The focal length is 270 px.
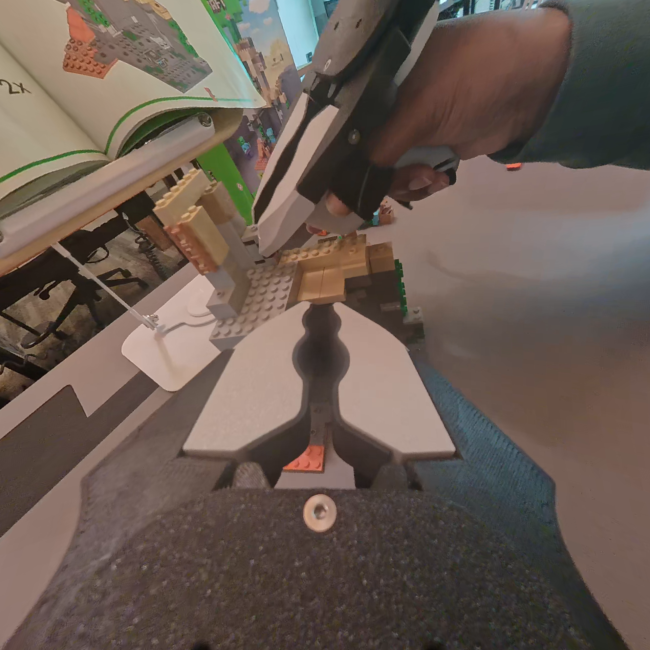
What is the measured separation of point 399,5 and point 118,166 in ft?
0.75

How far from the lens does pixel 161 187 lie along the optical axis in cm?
338.1

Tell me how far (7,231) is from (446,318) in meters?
0.34

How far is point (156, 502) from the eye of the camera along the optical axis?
0.176 feet

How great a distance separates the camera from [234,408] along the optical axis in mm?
73

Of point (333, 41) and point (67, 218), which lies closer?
point (333, 41)

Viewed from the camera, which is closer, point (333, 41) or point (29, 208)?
point (333, 41)

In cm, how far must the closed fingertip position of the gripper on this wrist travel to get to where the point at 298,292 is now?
4.0

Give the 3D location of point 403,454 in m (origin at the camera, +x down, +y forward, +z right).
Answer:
(0.030, 0.063, 0.018)

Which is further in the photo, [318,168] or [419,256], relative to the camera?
[419,256]

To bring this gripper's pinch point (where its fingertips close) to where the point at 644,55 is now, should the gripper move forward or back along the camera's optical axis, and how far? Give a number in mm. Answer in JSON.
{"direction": "back", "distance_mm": 19}

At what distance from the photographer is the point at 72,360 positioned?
0.38 meters

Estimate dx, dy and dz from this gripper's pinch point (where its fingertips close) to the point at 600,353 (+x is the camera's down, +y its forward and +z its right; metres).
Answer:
(0.029, 0.043, 0.190)

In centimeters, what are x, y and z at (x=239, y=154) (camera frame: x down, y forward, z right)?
(-24.7, 39.4, -12.3)

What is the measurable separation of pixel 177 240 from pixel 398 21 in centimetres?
13.8

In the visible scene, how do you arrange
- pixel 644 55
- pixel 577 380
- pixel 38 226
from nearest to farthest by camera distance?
pixel 644 55
pixel 577 380
pixel 38 226

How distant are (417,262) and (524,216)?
0.12 metres

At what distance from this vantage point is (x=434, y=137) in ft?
0.49

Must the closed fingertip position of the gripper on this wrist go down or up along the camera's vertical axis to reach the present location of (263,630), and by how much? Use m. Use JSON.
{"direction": "down", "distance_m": 0.051}

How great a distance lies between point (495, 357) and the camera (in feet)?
0.68

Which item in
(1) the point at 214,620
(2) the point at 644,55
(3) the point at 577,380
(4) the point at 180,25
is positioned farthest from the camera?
(4) the point at 180,25

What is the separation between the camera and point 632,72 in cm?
12.8

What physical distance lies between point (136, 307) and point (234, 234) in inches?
13.16

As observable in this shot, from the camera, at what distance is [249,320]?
164 mm

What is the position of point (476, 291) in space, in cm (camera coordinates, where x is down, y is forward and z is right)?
(-3.1, 25.1, 13.9)

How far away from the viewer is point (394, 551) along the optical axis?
45 mm

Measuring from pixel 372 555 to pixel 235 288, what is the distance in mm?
153
